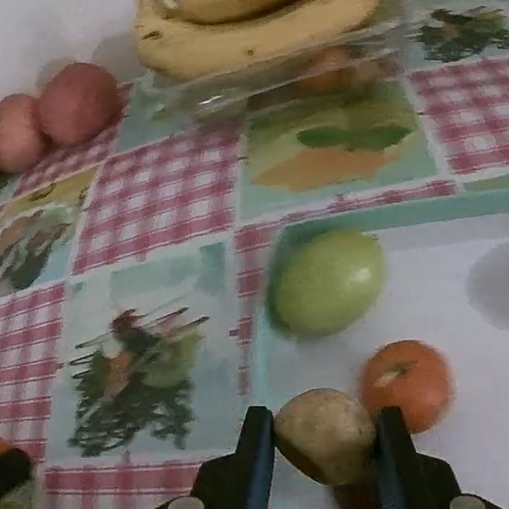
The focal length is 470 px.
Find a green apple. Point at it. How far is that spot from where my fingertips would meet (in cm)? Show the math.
Where the fingertips would meet: pixel (323, 429), depth ≈ 12.9 cm
Green apple: pixel (331, 281), depth ≈ 18.9 cm
Forward = object depth - fingertip depth = 18.9 - 12.9 = 6.0 cm
Right of the fingertips ≈ 0.4 cm
Down from the fingertips ≈ -4.4 cm
Straight-line distance = √(forward² + right² + down²) = √(6.0² + 0.4² + (-4.4)²) = 7.5 cm
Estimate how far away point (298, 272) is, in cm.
19.3
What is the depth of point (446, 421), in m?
0.181
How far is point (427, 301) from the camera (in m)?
0.210
